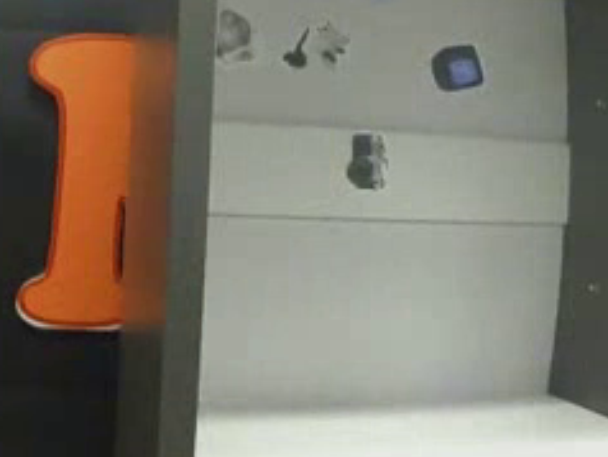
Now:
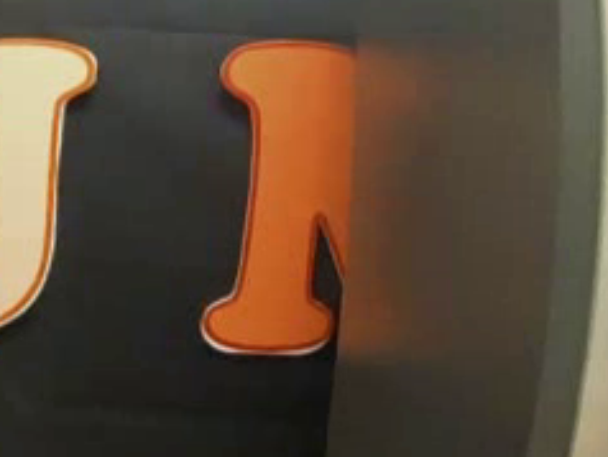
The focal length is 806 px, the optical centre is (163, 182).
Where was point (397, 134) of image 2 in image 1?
[147, 114]
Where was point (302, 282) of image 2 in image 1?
[109, 261]
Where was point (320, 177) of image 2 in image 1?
[121, 162]
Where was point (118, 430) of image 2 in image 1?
out of view
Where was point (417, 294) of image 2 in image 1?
[148, 260]
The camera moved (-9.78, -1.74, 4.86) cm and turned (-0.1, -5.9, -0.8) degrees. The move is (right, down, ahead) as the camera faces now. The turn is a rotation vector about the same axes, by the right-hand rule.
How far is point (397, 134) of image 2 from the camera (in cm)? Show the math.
In image 1: (147, 114)
Lens distortion: too large to triangulate
Depth by eye ≈ 47.4 cm
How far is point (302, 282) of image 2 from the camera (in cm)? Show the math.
In image 1: (109, 261)
Lens distortion: too large to triangulate
Depth by eye ≈ 67.8 cm
